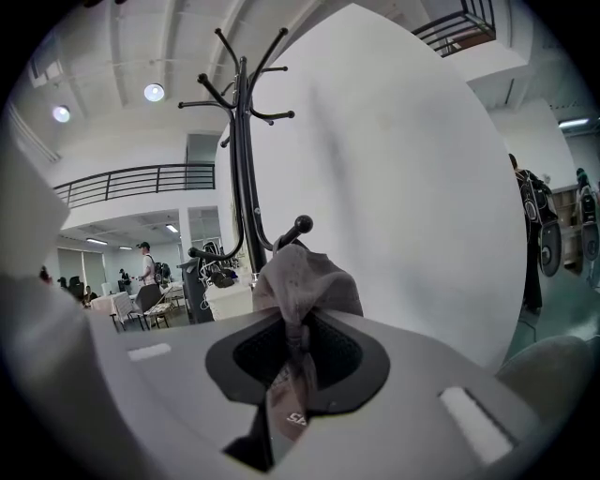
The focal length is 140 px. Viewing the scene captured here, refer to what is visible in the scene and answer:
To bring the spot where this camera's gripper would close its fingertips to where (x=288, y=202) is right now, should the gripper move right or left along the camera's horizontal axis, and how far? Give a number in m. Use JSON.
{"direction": "left", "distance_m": 0.063}

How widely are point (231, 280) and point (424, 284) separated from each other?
4.150 feet

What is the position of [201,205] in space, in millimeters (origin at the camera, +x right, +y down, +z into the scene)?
(-2674, -790, 3197)

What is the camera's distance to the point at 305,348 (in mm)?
88

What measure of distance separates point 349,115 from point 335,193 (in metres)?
0.26

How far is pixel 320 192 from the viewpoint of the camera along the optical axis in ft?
1.64

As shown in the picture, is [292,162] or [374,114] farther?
[292,162]

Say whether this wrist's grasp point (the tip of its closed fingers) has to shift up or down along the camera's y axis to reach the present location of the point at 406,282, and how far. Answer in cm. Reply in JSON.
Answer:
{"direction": "down", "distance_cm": 6.6}

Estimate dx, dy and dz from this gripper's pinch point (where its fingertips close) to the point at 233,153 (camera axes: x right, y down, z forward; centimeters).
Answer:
(-14.4, -23.3, 15.8)

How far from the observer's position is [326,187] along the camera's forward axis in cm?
47.3

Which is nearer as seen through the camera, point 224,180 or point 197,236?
point 224,180

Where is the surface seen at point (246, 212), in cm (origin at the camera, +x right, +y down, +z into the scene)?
(-10.7, -4.4, 25.4)

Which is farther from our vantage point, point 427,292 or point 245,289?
point 245,289

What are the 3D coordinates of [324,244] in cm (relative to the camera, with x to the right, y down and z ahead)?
(8.1, 3.1, 51.2)

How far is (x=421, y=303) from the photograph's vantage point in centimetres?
26.8

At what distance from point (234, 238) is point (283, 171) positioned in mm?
1314

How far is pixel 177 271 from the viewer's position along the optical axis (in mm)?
4453

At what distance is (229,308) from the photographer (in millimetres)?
896

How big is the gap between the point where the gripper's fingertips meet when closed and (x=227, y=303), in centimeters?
105.5

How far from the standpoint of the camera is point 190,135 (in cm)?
344.1

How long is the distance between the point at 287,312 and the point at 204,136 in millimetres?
6190

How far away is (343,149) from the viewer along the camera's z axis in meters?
0.40

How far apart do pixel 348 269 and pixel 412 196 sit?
283 millimetres

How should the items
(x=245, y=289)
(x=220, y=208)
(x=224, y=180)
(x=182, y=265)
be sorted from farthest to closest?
(x=220, y=208), (x=224, y=180), (x=182, y=265), (x=245, y=289)

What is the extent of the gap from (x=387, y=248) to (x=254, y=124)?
1.27 metres

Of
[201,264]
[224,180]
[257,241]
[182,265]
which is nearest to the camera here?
[257,241]

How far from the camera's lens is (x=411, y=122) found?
0.758 feet
